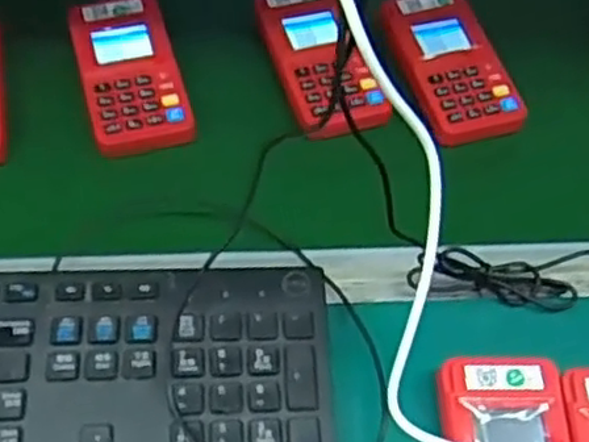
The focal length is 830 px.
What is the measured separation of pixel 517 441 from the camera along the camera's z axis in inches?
15.92

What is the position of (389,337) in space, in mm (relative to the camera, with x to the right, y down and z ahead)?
(52, 63, 448)

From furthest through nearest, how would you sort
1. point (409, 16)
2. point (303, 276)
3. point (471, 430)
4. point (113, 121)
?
1. point (409, 16)
2. point (113, 121)
3. point (303, 276)
4. point (471, 430)

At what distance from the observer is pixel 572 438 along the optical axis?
40.8 centimetres

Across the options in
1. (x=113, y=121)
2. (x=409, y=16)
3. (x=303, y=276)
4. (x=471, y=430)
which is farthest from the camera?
(x=409, y=16)

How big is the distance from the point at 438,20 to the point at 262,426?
0.318 metres

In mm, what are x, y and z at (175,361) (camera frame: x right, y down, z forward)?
(-60, 71, 422)

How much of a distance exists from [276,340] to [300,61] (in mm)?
209

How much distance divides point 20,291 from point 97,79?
0.529ft

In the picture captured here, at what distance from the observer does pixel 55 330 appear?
42.6 cm

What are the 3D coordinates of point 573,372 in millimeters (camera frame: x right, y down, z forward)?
(143, 78, 423)

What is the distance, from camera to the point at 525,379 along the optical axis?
0.420m

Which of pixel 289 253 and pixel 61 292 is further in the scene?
pixel 289 253

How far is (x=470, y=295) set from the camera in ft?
1.547

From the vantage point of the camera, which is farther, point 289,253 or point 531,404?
point 289,253

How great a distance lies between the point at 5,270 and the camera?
0.446 metres

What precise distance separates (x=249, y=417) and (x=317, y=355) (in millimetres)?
47

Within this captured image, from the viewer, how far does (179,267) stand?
1.482ft

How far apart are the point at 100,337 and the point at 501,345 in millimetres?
218

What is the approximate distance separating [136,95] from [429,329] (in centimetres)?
23.3

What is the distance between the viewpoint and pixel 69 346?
42.3 centimetres

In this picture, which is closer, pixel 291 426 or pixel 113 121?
pixel 291 426

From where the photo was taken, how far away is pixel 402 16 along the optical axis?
1.885ft
